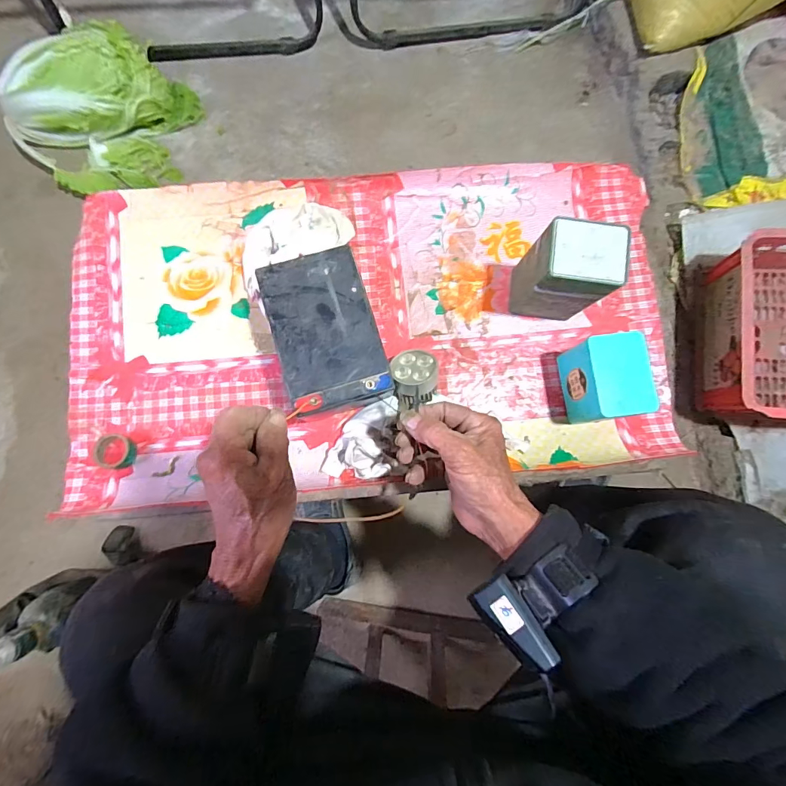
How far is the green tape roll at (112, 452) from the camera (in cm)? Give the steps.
Edges: (92, 452), (137, 452)
True span ≈ 4.9 cm
Span in pixels = 137 − 92 = 45 px
Focal length ≈ 420 px
Distance from the camera = focal length × true span ÷ span in pixels = 420 × 4.9 ÷ 45 = 45.7 cm
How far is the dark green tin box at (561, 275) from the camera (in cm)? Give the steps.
Edges: (512, 269), (628, 268)
True span ≈ 12.2 cm
Span in pixels = √((628 − 512)² + (269 − 268)²) = 116 px
Distance from the camera = focal length × true span ÷ span in pixels = 420 × 12.2 ÷ 116 = 44.2 cm
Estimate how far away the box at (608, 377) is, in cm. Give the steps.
Edges: (560, 383), (652, 370)
True span ≈ 10.0 cm
Span in pixels = √((652 − 560)² + (383 − 370)²) = 93 px
Distance from the camera = focal length × true span ÷ span in pixels = 420 × 10.0 ÷ 93 = 45.2 cm
